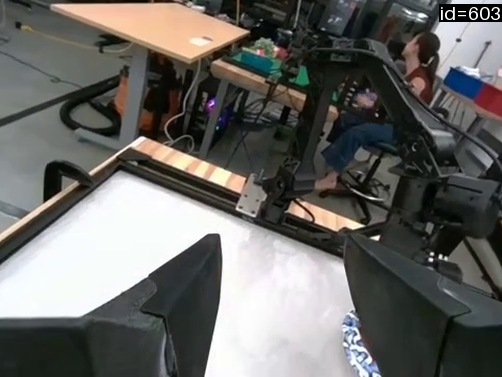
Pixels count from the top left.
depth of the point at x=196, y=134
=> roughly 2.87 m
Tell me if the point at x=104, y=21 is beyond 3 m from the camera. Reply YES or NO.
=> NO
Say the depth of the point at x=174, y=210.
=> roughly 0.73 m
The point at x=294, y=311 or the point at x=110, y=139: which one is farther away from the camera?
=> the point at x=110, y=139
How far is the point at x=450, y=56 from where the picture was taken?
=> roughly 4.56 m
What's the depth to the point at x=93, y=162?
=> roughly 2.26 m
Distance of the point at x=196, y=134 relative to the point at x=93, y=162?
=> roughly 0.90 m
